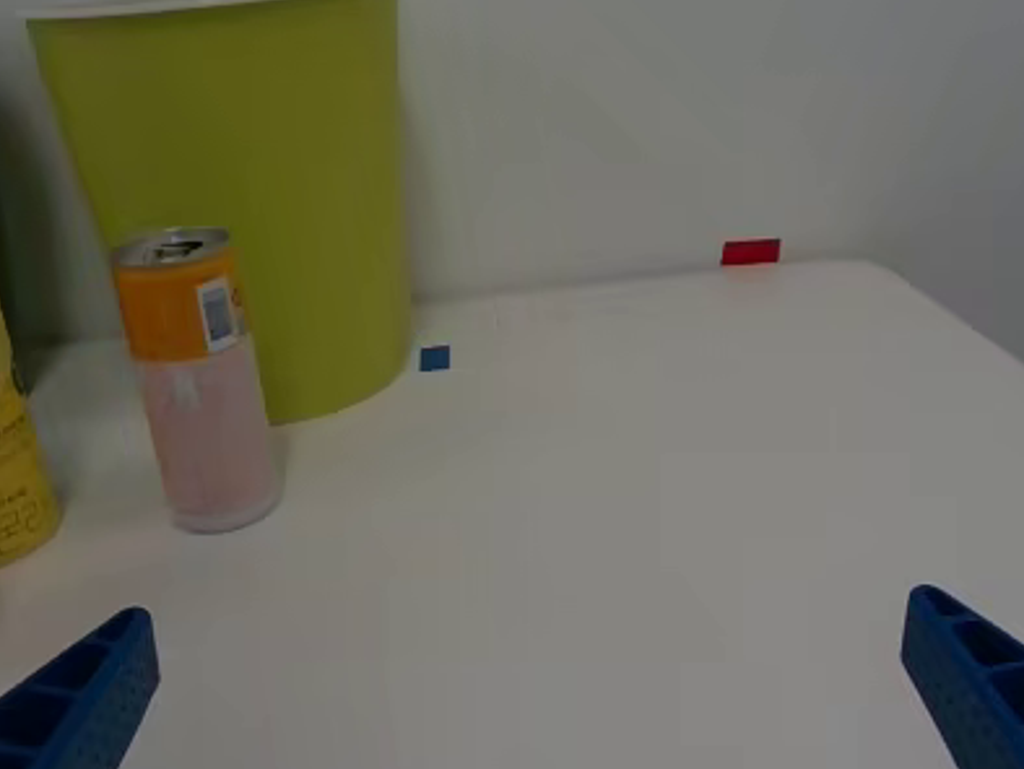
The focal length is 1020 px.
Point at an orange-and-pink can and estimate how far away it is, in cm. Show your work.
Pixel: (196, 375)
Edge pixels: (163, 229), (235, 527)
Size in pixels = √((235 − 163)² + (527 − 229)²) = 307 px
Actual size ≈ 14.1 cm
Depth = focal length × actual size ÷ size in pixels = 1020 × 14.1 ÷ 307 = 46.8 cm
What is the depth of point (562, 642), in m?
0.39
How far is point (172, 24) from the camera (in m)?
0.47
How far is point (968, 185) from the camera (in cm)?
75.7
